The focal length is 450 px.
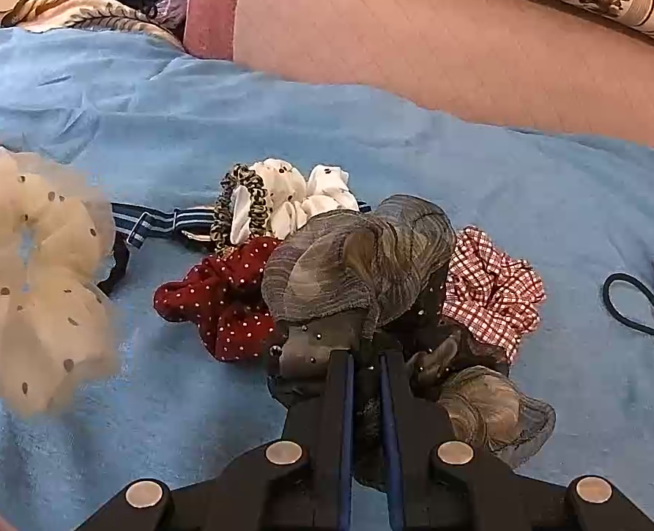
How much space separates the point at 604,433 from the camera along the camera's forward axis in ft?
0.708

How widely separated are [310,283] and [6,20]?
31.33 inches

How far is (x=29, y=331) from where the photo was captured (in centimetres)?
13.4

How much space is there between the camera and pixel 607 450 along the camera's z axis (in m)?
0.207

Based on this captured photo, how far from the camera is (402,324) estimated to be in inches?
5.35

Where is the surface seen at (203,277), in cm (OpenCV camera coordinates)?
(-6.6, 0.7, 23.4)

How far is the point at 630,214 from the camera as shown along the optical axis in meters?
0.382

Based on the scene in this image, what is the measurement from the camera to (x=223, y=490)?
0.219ft

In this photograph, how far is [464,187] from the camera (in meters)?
0.380

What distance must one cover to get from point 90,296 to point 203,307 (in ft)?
0.228

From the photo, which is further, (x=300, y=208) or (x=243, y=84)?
(x=243, y=84)

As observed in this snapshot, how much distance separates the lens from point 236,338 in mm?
219

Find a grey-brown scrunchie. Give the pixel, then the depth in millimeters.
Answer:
[368, 262], 134 millimeters

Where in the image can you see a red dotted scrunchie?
(228, 291)

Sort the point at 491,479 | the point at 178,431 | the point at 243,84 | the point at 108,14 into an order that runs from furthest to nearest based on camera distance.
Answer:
1. the point at 108,14
2. the point at 243,84
3. the point at 178,431
4. the point at 491,479

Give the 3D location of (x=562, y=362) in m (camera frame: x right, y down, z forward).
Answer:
(0.148, 0.063, 0.254)

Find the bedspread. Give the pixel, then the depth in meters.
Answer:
(587, 218), 0.368 meters

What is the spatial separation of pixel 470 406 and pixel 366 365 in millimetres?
32

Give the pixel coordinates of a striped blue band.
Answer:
[162,218]

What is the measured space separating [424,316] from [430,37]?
477 mm

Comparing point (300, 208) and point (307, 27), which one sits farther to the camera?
point (307, 27)
